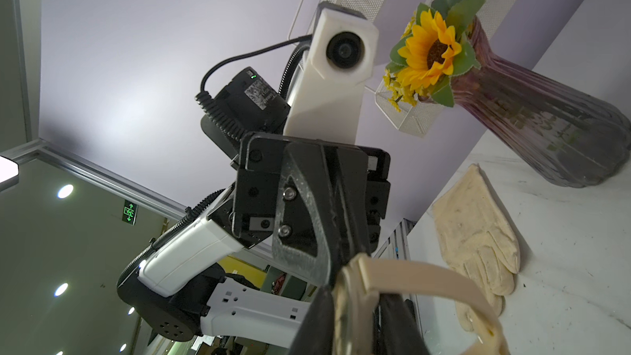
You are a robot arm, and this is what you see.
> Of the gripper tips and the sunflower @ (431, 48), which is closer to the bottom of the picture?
The gripper tips are nearer the bottom of the picture than the sunflower @ (431, 48).
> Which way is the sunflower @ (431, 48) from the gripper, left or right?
I'm going with right.
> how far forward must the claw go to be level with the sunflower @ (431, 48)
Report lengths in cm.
About 22.2 centimetres, forward only.
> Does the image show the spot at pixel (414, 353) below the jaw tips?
Yes.
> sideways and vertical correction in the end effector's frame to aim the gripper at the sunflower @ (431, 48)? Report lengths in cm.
The gripper should go 7.6 centimetres right and 5.1 centimetres up.
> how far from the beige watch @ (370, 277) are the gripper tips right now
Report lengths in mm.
It measures 23 millimetres.
